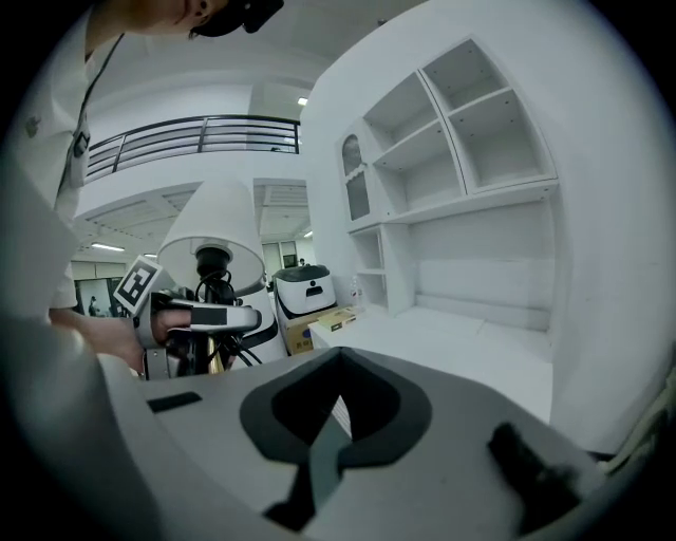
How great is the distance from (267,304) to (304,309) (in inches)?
13.36

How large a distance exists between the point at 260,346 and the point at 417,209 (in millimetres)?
1347

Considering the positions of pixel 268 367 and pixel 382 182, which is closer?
pixel 268 367

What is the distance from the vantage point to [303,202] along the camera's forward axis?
3.506 meters

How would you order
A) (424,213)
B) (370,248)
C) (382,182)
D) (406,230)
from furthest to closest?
(370,248)
(406,230)
(382,182)
(424,213)

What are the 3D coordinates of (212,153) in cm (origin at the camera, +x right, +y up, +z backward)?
(-177.9, 163.2, -157.2)

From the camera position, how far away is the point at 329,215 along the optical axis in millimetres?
1743

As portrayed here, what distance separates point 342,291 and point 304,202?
2.723m

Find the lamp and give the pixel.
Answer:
(212, 226)

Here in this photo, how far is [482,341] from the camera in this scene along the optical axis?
0.452 meters

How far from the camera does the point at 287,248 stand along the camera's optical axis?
13.746 feet

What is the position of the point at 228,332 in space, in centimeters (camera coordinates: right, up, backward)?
(-12.6, -7.0, -15.3)

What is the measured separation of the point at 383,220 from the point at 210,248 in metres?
0.734

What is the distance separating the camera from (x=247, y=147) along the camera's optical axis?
1.988m

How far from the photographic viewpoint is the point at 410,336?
61.6cm

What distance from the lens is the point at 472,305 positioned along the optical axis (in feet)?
2.063

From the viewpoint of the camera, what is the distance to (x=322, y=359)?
0.093m

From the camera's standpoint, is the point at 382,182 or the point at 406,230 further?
the point at 406,230
